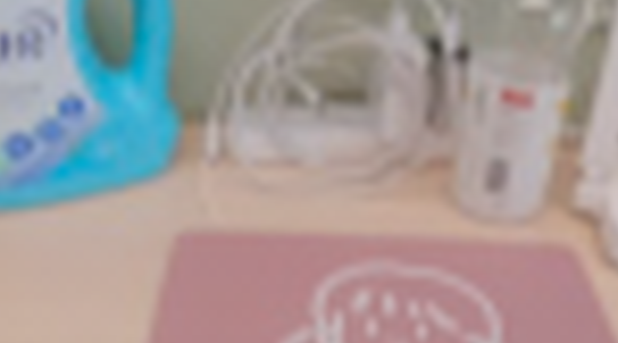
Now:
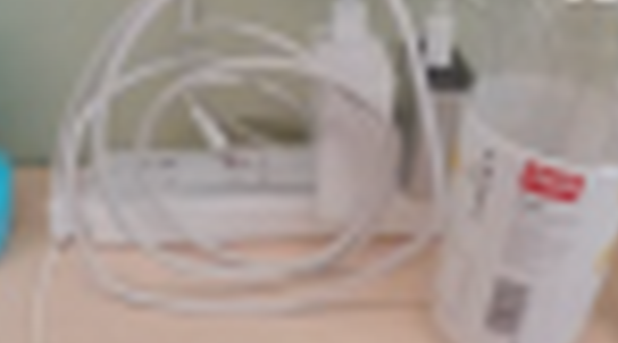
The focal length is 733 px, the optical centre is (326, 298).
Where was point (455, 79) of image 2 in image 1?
[462, 56]
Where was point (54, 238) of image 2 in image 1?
[208, 154]
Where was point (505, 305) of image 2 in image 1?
[496, 174]
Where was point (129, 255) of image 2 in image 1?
[257, 166]
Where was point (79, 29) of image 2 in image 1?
[218, 25]
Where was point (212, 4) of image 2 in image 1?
[308, 12]
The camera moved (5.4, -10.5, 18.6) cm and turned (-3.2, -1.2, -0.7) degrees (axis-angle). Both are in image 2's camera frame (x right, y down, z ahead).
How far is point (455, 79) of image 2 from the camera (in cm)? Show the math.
Match in image 1: (462, 56)
Lens distortion: too large to triangulate
Depth ≈ 29.6 cm
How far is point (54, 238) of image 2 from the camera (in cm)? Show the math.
Match in image 1: (208, 154)
Lens distortion: too large to triangulate
Depth ≈ 33.1 cm
